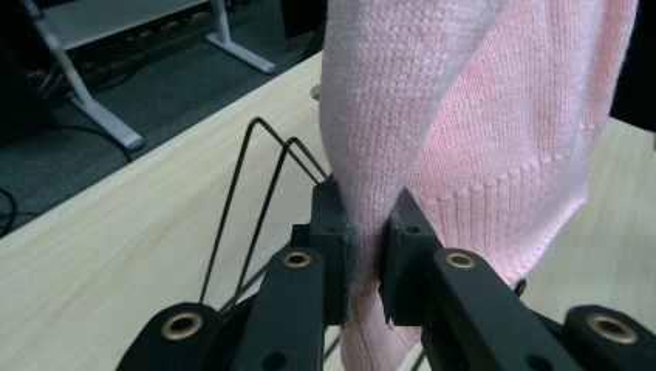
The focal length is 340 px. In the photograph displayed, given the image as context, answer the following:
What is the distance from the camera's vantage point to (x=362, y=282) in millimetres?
94

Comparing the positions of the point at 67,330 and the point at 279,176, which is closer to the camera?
the point at 67,330

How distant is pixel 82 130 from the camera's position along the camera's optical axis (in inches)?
58.64

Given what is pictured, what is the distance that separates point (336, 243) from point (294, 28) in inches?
79.26

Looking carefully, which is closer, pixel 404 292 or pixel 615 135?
pixel 404 292

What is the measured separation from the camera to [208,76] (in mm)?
1763

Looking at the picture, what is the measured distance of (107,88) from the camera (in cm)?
164.8

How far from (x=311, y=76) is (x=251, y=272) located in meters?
0.345

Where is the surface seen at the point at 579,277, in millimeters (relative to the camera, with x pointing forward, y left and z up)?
(336, -253, -93)

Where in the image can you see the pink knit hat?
[464,116]

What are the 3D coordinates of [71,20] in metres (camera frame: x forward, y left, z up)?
(1.403, 1.080, 0.696)

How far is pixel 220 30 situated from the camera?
1.895 meters

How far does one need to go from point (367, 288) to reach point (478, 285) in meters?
0.039

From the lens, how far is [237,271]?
1.058ft

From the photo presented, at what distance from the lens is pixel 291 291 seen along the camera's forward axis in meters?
0.060

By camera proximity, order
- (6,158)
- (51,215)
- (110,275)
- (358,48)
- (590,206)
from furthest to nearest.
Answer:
(6,158) → (590,206) → (51,215) → (110,275) → (358,48)

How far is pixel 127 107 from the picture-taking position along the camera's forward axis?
5.148 feet

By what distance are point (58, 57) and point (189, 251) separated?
156.6 cm
